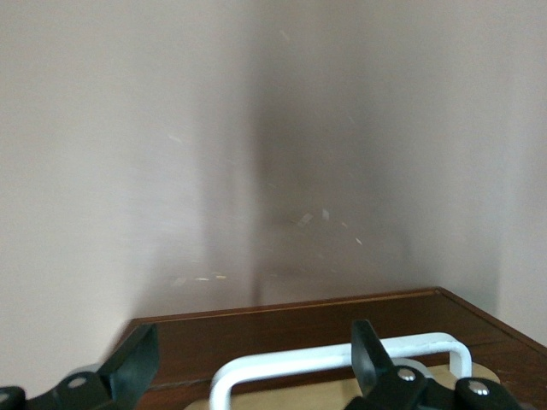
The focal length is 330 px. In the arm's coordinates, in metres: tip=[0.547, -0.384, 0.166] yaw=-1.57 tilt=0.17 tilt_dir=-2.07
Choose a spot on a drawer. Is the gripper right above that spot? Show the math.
Drawer: at (282, 329)
Going straight down, the gripper lands at: (240, 242)
Offset right in the image: about 0.034 m
Offset up in the image: about -0.074 m
Image right, in the arm's axes = (cos(yaw), sin(yaw)) = (cos(-1.57), sin(-1.57)) = (0.001, -1.000)
Image up, in the arm's axes = (-sin(yaw), cos(yaw)) = (1.000, 0.001)
Move = offset right * image right + offset up * image up = 0.034 * (0.001, -1.000) + (-0.074) * (1.000, 0.001) = (-0.074, -0.034) m
Target = tip + move = (0.547, -0.384) + (-0.074, -0.034) = (0.473, -0.418) m
Distance to move = sqrt((-0.074)^2 + (-0.034)^2) = 0.081 m
Lined up (within 0.02 m)? 0.081 >= 0.02, so no
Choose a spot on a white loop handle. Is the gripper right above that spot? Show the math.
White loop handle: at (333, 363)
Going straight down, the gripper lands at: (240, 242)
Offset right in the image: about 0.050 m
Offset up in the image: about -0.042 m
Image right, in the arm's axes = (cos(yaw), sin(yaw)) = (cos(-1.57), sin(-1.57)) = (0.001, -1.000)
Image up, in the arm's axes = (-sin(yaw), cos(yaw)) = (1.000, 0.001)
Move = offset right * image right + offset up * image up = 0.050 * (0.001, -1.000) + (-0.042) * (1.000, 0.001) = (-0.042, -0.050) m
Target = tip + move = (0.547, -0.384) + (-0.042, -0.050) = (0.505, -0.434) m
Distance to move = sqrt((-0.042)^2 + (-0.050)^2) = 0.065 m
Lined up (within 0.02 m)? 0.065 >= 0.02, so no
